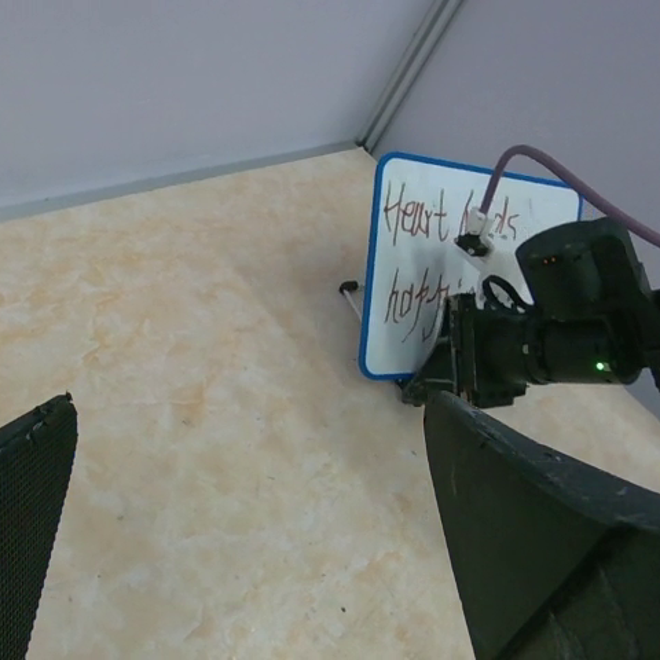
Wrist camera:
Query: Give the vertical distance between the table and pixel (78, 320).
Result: 0 millimetres
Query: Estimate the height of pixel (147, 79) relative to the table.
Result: 119 millimetres
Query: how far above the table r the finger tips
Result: 298 millimetres
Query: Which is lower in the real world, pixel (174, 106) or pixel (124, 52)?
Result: Pixel (174, 106)
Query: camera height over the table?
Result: 414 millimetres
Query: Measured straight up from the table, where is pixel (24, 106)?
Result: 100 millimetres
